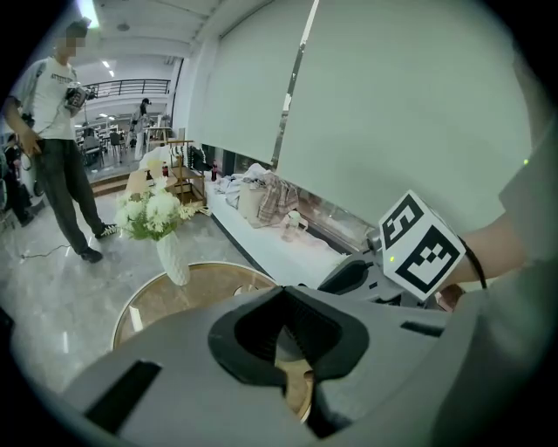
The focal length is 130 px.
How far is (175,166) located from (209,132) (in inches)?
26.12

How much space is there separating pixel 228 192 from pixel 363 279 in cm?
92.9

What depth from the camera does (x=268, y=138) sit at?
824mm

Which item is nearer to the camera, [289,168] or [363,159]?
[363,159]

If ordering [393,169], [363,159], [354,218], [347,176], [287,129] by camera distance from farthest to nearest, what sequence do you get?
[354,218], [287,129], [347,176], [363,159], [393,169]

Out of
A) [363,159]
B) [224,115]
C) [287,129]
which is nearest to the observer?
[363,159]

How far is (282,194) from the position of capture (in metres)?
0.772

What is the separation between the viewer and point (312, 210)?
40.92 inches

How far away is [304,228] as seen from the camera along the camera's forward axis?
80.6 centimetres

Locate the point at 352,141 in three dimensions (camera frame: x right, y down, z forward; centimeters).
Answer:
(34.9, -38.4, 52.6)

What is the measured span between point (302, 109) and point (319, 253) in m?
0.860

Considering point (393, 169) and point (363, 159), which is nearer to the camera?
point (393, 169)

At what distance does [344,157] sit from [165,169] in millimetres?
1576

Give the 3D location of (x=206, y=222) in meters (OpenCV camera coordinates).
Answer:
(-0.832, 0.003, 1.375)

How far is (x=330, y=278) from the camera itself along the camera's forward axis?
192 mm

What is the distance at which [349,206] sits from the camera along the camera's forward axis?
0.628 meters

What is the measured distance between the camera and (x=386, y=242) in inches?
4.51

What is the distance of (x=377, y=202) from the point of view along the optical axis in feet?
1.743

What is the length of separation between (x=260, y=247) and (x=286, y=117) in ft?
2.832

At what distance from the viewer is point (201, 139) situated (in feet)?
5.427

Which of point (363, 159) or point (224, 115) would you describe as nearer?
point (363, 159)

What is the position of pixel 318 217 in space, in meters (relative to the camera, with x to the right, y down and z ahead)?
(0.306, -0.032, 1.012)

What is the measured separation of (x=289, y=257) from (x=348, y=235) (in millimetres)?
489
